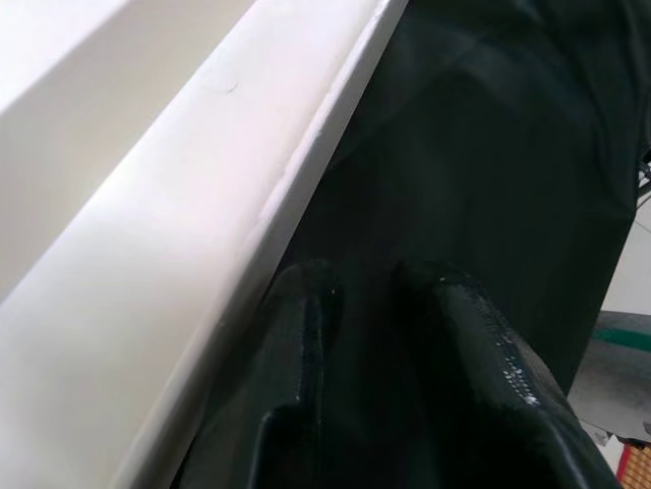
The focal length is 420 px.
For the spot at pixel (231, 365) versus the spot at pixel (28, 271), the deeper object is the spot at pixel (28, 271).
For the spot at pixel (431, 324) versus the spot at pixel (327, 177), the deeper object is the spot at pixel (327, 177).
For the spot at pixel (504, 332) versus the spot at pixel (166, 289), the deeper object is the spot at pixel (166, 289).
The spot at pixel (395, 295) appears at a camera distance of 91 millimeters.
